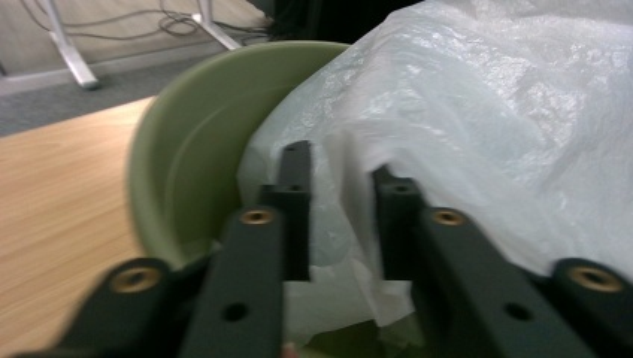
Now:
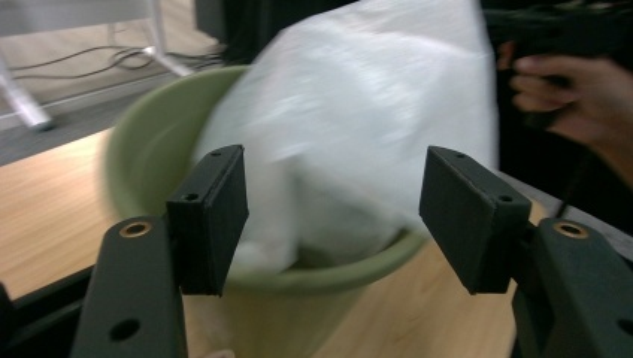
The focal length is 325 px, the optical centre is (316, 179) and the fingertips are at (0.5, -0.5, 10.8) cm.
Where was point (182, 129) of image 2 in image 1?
[234, 111]
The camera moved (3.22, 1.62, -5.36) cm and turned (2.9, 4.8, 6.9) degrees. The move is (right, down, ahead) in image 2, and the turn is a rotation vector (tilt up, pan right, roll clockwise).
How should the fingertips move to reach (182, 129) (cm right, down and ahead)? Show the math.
In image 1: (234, 111)
Lens distortion: small
Corrected for the turn = (234, 111) rotated by (-2.9, -4.8, -6.9) degrees = (198, 139)
Disparity in x = 198 - 182 = 16 px
Pixels from centre = 198 - 316 = -118 px
Depth = (focal length * move right - pixels from centre * move ahead) / disparity = (325 * 3.22 - (-118) * (-5.36)) / 16 = (1046.5 - 632.48) / 16 = 414.02 / 16 = 25.9 cm
Right of the camera = (x - centre x) * depth / focal length = (182 - 316) * 25.9 / 325 = -10.7 cm
Down from the camera = (y - centre y) * depth / focal length = (129 - 179) * 25.9 / 325 = -4.0 cm
Offset = (right, down, depth) - fingertips = (-10.7, -4.0, 25.9) - (0.5, -0.5, 10.8) = (-11.2, -3.5, 15.1) cm
Between the fingers? no
